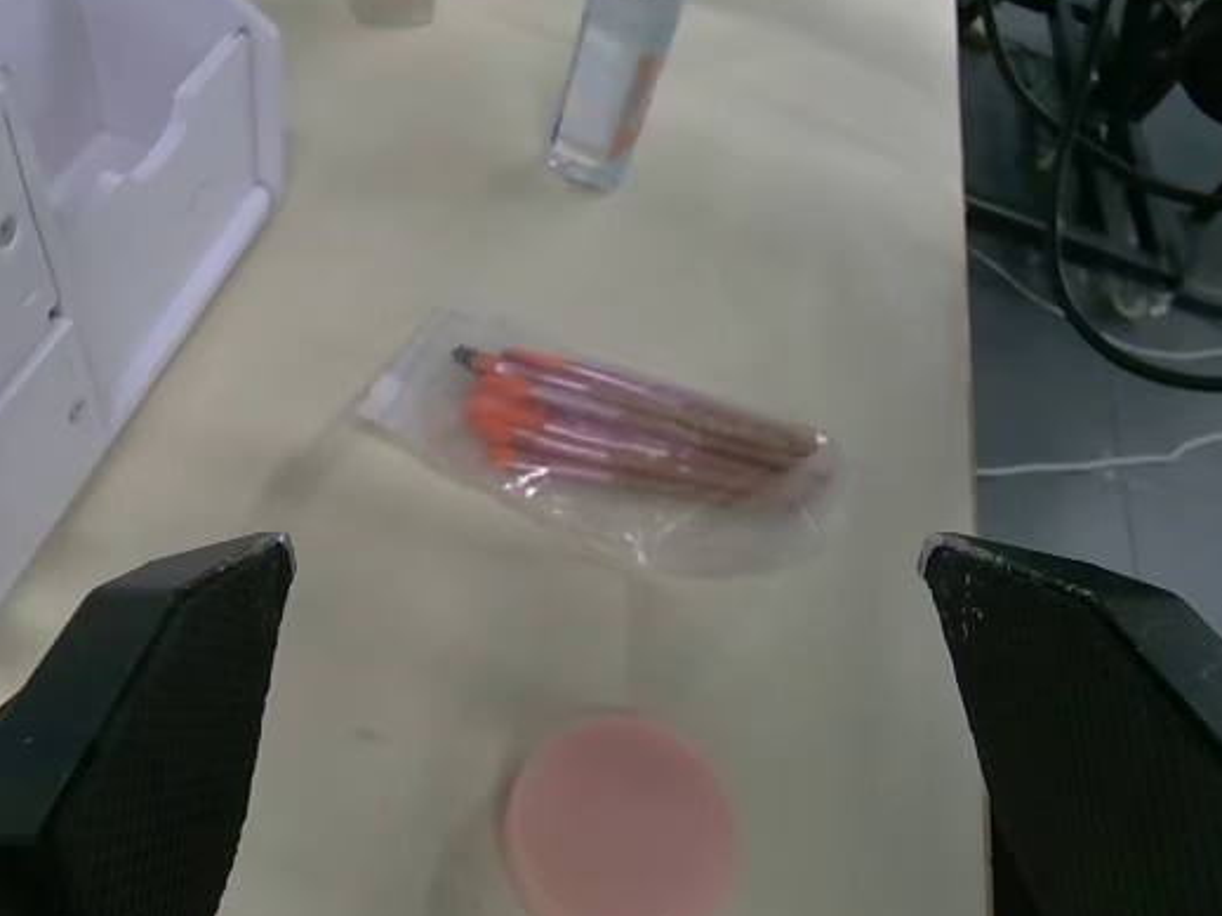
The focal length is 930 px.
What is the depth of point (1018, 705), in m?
0.083
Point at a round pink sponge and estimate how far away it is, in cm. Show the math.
Location: (615, 818)
Opposite edges: (517, 883), (719, 791)
Apparent size = sqrt((719 - 517)^2 + (883 - 791)^2) = 222 px
Real size ≈ 5.4 cm
Depth = focal length * real size / apparent size = 930 * 5.4 / 222 = 22.6 cm
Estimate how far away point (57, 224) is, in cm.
19.0
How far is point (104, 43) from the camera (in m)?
0.279
